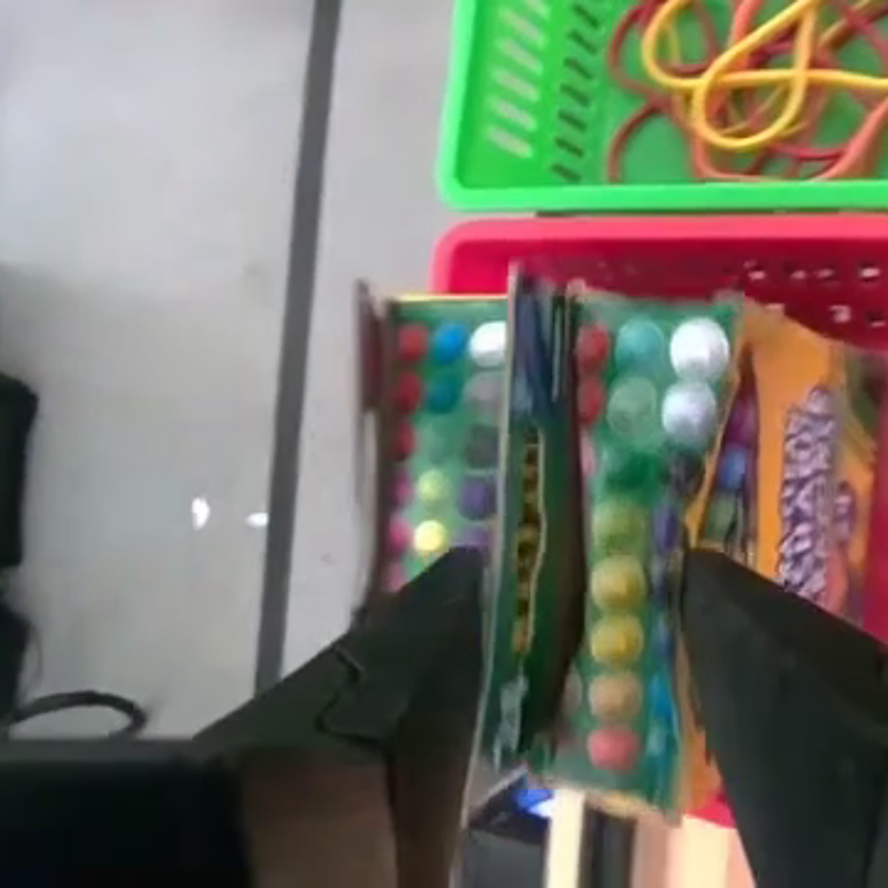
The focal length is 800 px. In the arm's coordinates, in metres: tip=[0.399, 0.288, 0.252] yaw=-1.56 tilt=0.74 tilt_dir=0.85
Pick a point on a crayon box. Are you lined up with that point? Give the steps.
Crayon box: at (608, 529)
Going straight down, the gripper lands at: (596, 589)
Gap right in the image ≈ 0.003 m
Gap up in the image ≈ 0.008 m
Image right, in the arm's axes = (cos(yaw), sin(yaw)) = (cos(-1.56), sin(-1.56)) = (0.011, -1.000)
Image up, in the arm's axes = (-sin(yaw), cos(yaw)) = (1.000, 0.011)
Move = gap right · image right + gap up · image up = 0.003 · (0.011, -1.000) + 0.008 · (1.000, 0.011) = (0.008, -0.003) m
Goal = tip + move = (0.399, 0.288) + (0.008, -0.003) = (0.407, 0.285) m
Distance to move = √(0.008² + (-0.003)²) = 0.009 m
Lined up (within 0.02 m)? 0.009 < 0.02, so yes
